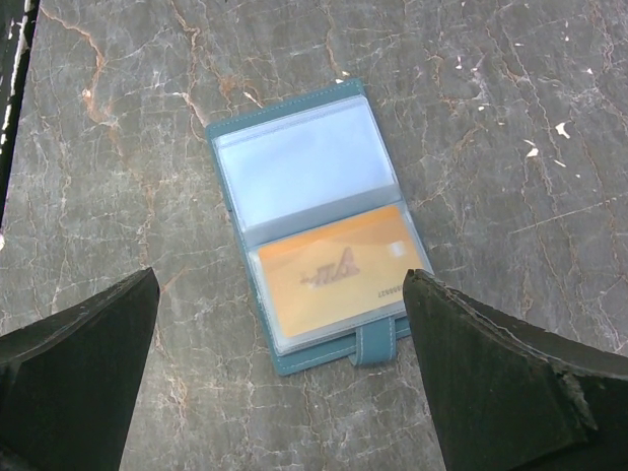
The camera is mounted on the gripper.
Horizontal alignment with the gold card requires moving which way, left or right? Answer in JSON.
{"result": "right"}
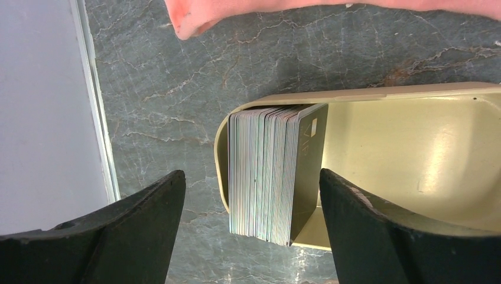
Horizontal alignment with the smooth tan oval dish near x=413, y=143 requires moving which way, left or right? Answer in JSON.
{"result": "right"}
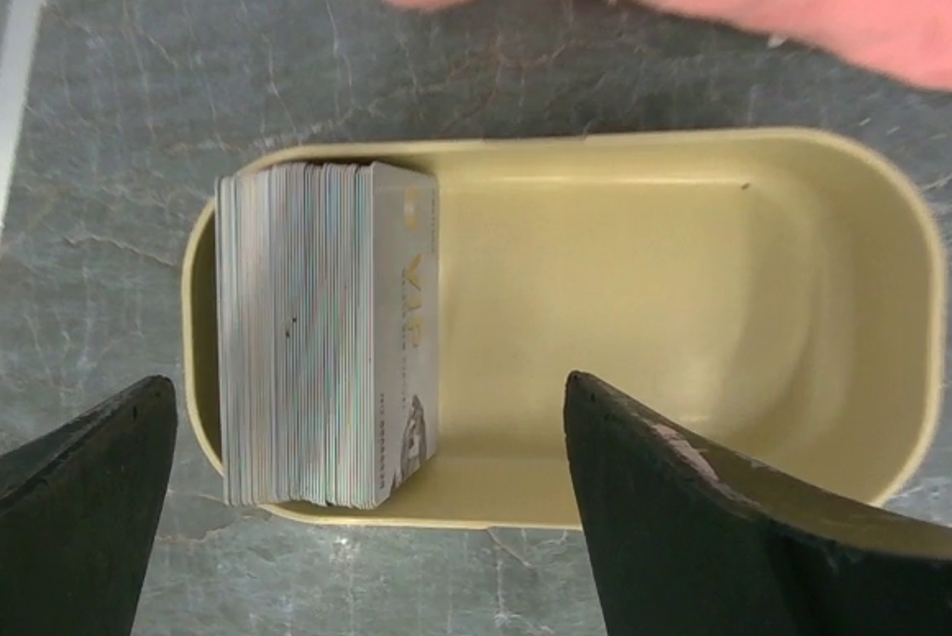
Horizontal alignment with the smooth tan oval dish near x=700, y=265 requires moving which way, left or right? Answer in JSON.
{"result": "right"}
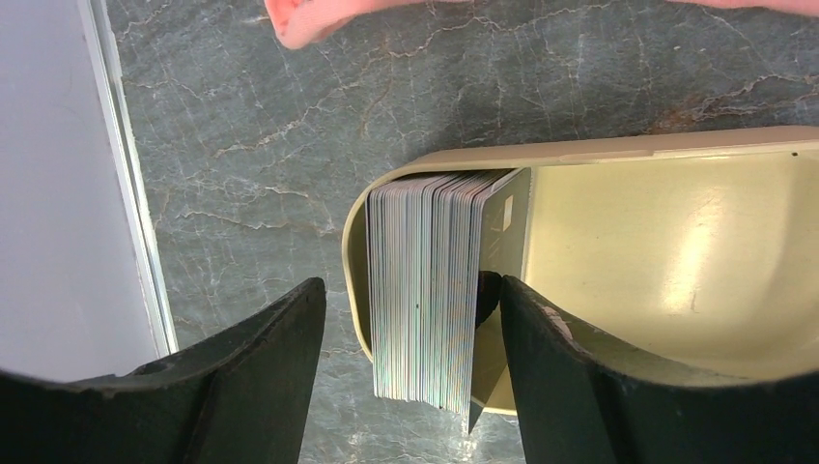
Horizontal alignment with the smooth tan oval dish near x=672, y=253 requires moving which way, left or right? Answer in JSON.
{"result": "right"}
